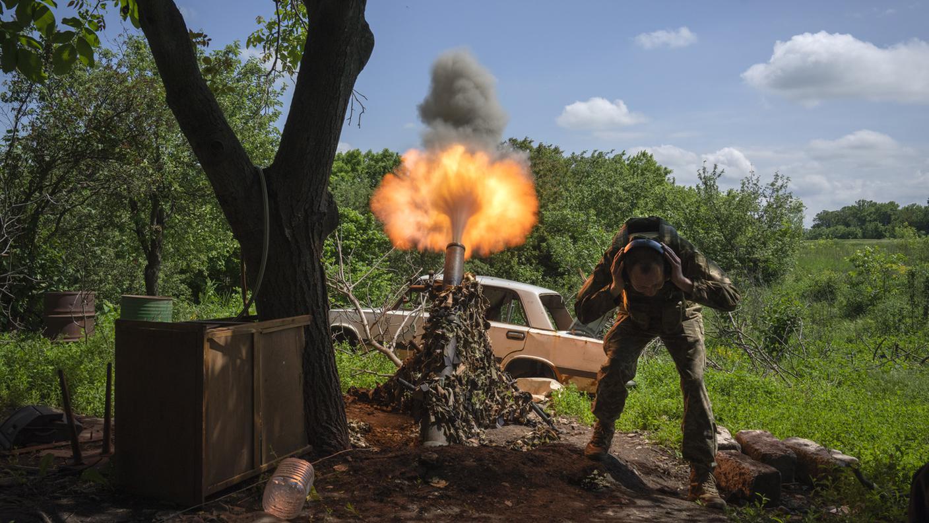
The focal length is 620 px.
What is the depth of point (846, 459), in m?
5.410
